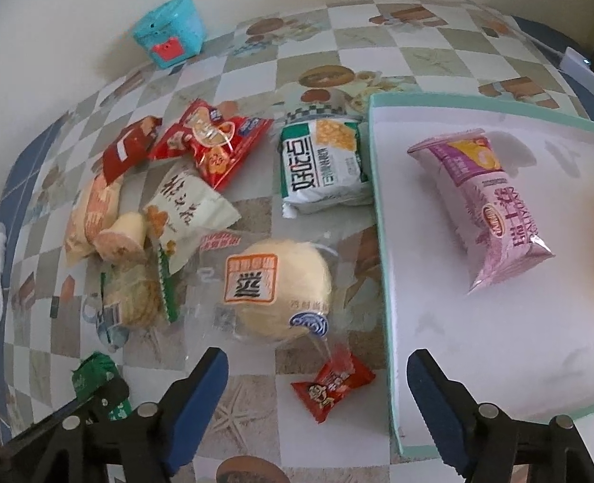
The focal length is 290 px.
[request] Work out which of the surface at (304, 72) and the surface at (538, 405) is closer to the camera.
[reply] the surface at (538, 405)
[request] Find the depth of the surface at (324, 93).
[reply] 0.243 m
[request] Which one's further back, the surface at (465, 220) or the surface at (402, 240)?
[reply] the surface at (402, 240)
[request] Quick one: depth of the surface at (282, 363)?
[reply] 0.166 m
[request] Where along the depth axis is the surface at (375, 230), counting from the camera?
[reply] 0.184 m
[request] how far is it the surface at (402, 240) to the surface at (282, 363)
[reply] 0.107 m
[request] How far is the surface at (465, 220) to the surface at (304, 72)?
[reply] 0.217 m
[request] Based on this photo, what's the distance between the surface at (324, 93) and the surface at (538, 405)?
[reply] 0.300 m
